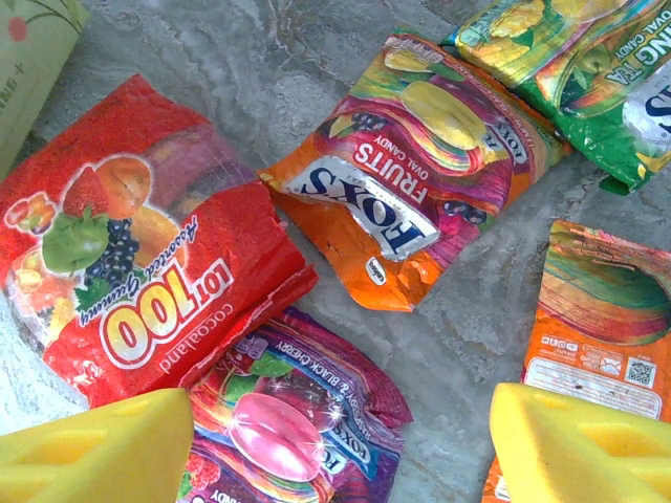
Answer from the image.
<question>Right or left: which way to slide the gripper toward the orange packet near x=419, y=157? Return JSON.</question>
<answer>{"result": "right"}</answer>
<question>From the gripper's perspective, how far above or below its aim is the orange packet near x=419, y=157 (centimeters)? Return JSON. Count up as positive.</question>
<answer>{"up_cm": 2.4}</answer>
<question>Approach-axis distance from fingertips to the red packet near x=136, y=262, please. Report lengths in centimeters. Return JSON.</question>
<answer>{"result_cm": 11.3}</answer>
